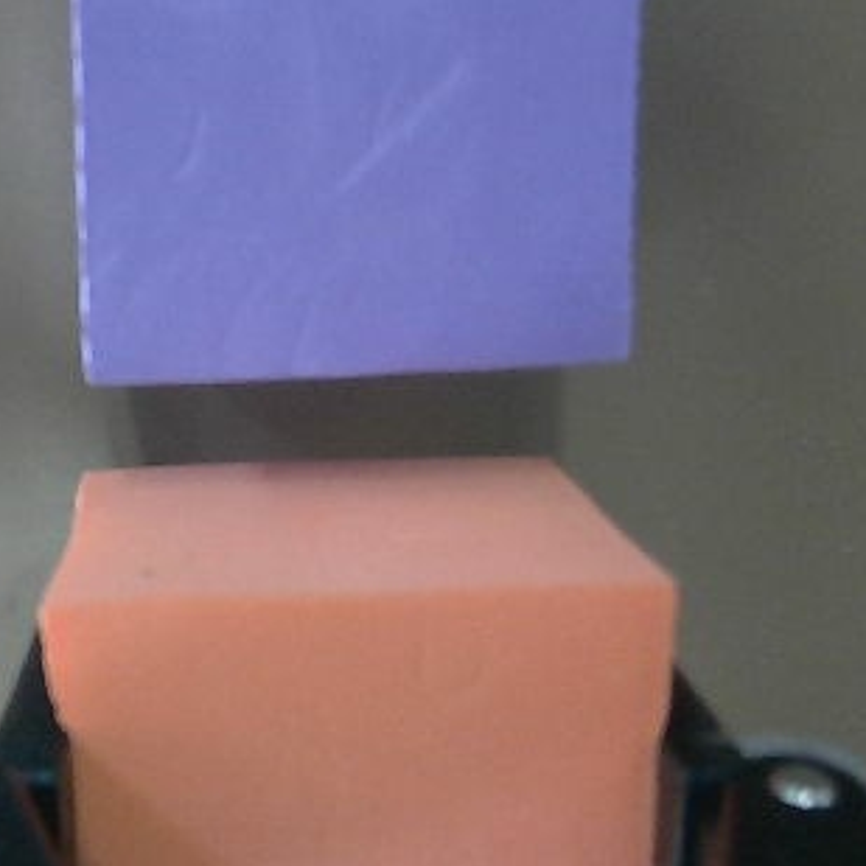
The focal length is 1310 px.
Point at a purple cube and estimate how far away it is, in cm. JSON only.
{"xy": [357, 40], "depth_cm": 14.0}
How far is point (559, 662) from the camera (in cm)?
12.2
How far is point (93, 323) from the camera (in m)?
0.146
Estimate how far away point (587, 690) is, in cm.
12.2
